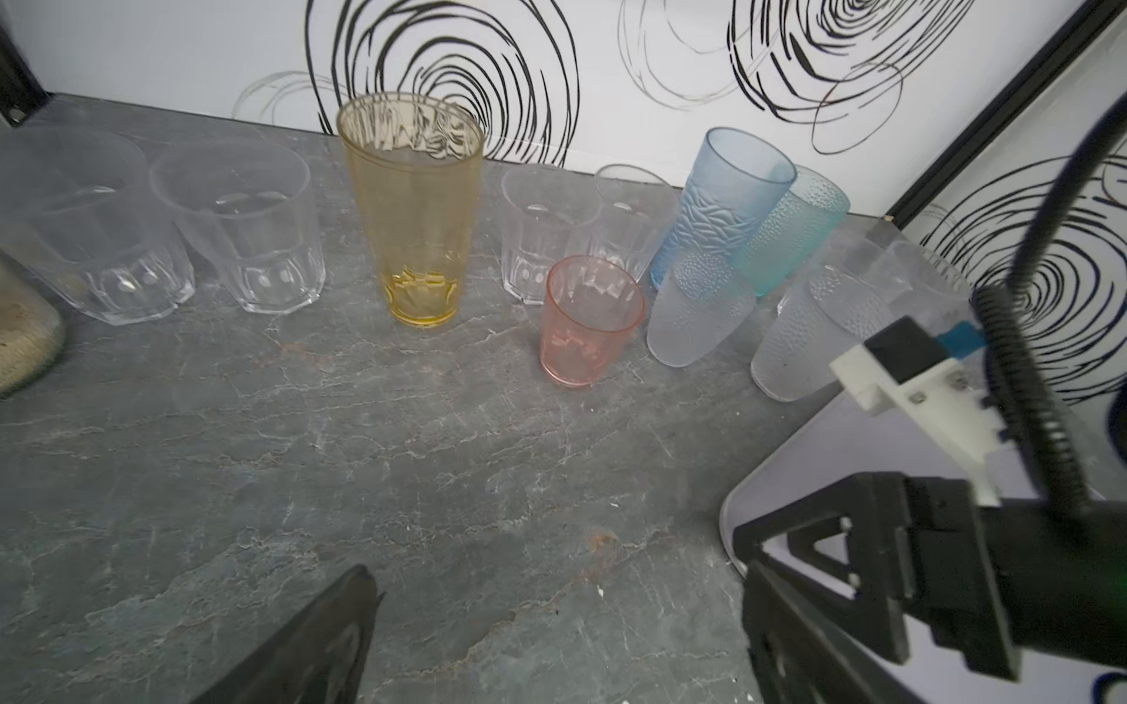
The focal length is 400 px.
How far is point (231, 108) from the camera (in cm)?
45.9
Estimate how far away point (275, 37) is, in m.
0.425
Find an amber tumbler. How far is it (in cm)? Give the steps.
Position in the image: (412, 138)
Endpoints: (361, 220), (479, 189)
Apparent span = √((479 - 361)² + (220 - 189)²) = 122 px
Physical span ≈ 7.8 cm
Depth = focal length · physical span / apparent span = 400 · 7.8 / 122 = 25.6 cm
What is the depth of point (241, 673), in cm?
6.2
